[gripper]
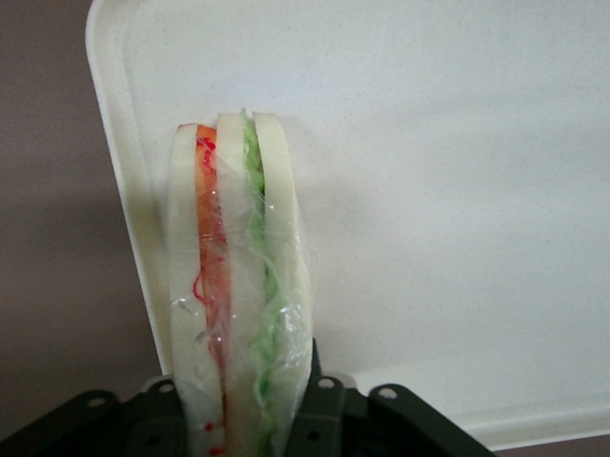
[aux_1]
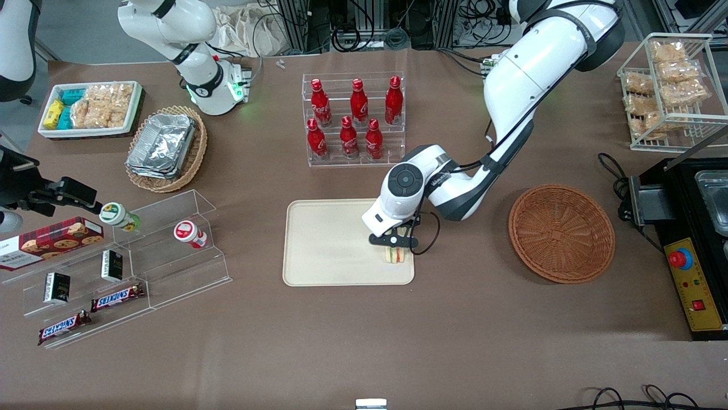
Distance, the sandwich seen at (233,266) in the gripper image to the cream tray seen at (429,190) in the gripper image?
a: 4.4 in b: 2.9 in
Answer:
a
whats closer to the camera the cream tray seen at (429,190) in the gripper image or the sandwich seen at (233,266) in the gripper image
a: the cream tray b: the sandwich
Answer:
b
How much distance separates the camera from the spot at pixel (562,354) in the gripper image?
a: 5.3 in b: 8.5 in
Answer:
b
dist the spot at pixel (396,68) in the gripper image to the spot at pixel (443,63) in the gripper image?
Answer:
0.9 in
